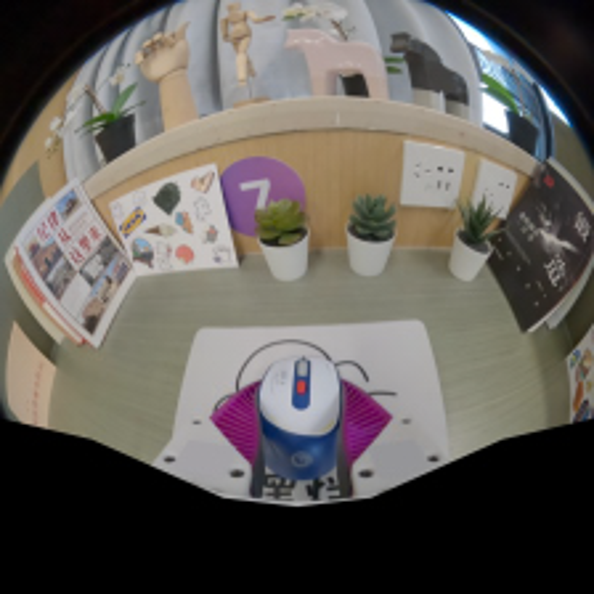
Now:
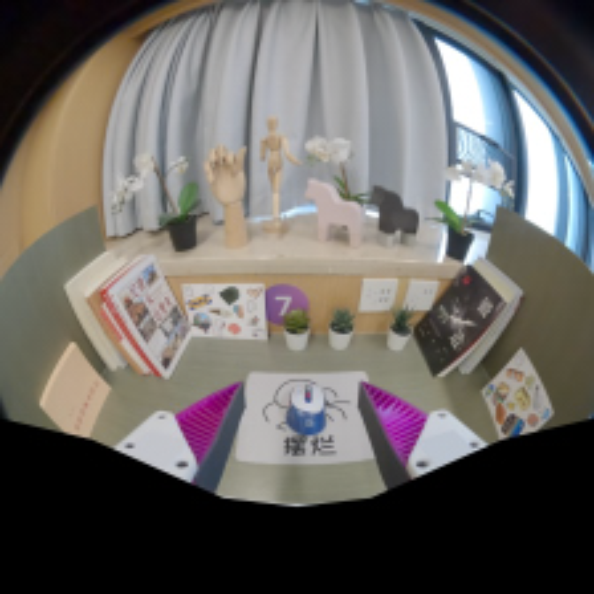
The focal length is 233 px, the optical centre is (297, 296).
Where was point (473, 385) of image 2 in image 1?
[558, 349]
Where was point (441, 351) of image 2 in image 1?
[533, 287]
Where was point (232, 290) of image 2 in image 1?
[168, 189]
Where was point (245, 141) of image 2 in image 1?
[211, 40]
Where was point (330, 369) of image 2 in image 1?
[353, 318]
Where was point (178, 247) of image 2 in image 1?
[109, 158]
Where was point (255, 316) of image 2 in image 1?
[212, 226]
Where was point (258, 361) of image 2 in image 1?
[218, 307]
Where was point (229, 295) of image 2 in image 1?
[166, 199]
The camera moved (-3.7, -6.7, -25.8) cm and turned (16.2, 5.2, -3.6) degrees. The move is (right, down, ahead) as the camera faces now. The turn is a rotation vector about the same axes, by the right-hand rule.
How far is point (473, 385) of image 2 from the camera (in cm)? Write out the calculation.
Match in image 1: (558, 349)
Lens distortion: too large to triangulate
Depth ≈ 40.6 cm
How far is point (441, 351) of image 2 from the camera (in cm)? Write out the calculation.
Match in image 1: (533, 287)
Lens distortion: too large to triangulate
Depth ≈ 45.9 cm
